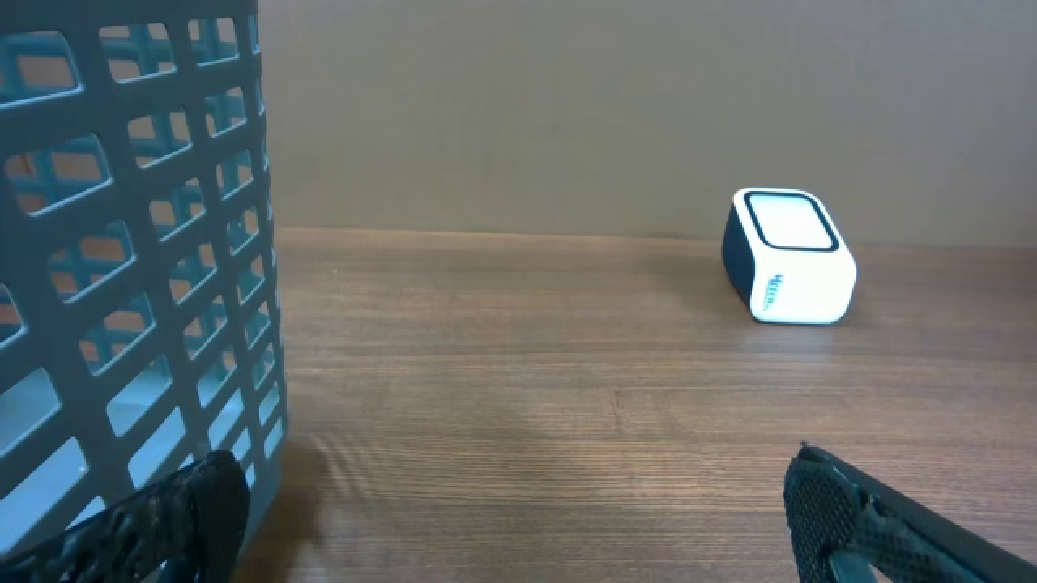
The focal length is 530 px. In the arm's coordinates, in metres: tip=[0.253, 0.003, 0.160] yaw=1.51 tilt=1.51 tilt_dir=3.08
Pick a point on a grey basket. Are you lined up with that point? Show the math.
Grey basket: at (141, 348)
Going straight down, the gripper lands: below the picture
Error right in the picture ≈ -0.111 m
Error up in the picture ≈ 0.059 m
Picture right, in the arm's axes = (cos(yaw), sin(yaw)) = (cos(1.51), sin(1.51)) = (0.061, 0.998)
Picture up, in the arm's axes = (-sin(yaw), cos(yaw)) = (-0.998, 0.061)
Move = error right · picture right + error up · picture up = -0.111 · (0.061, 0.998) + 0.059 · (-0.998, 0.061) = (-0.066, -0.107) m
Target = tip + move = (0.253, 0.003) + (-0.066, -0.107) = (0.187, -0.104) m
Length of the move = √((-0.066)² + (-0.107)²) = 0.126 m
Lined up (within 0.02 m)? 0.126 ≥ 0.02, so no
